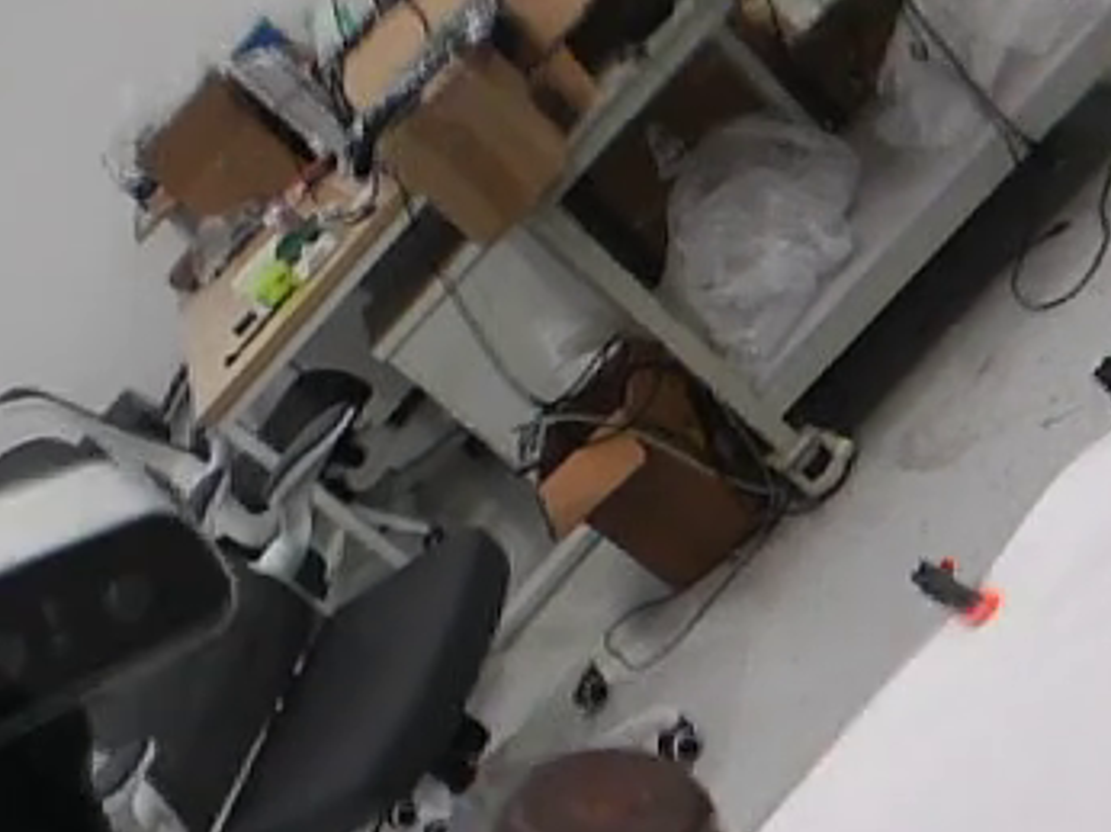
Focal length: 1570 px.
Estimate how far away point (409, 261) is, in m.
3.31
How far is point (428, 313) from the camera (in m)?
3.14
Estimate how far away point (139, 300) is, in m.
3.88
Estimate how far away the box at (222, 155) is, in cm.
355.2
